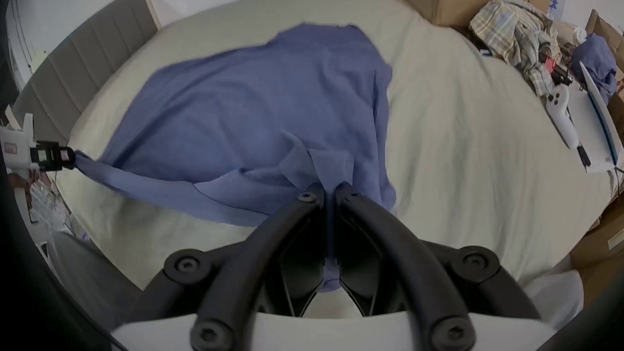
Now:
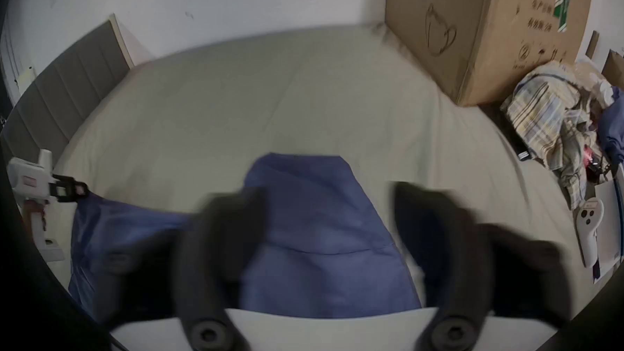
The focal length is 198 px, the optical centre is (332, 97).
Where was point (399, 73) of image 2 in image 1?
[391, 6]
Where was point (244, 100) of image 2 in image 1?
[275, 21]
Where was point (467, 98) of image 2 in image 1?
[440, 18]
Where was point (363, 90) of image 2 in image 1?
[362, 13]
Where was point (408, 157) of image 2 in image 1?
[391, 40]
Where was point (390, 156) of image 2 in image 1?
[378, 39]
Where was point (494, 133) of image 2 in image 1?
[460, 38]
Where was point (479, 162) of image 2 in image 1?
[444, 48]
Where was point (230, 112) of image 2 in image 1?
[265, 28]
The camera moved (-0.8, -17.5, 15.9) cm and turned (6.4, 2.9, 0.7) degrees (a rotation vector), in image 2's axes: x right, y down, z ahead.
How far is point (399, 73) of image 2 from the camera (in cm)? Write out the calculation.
In image 1: (391, 6)
Lens distortion: too large to triangulate
Estimated depth ≈ 48.1 cm
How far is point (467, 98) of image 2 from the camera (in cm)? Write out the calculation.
In image 1: (440, 18)
Lens distortion: too large to triangulate
Estimated depth ≈ 35.6 cm
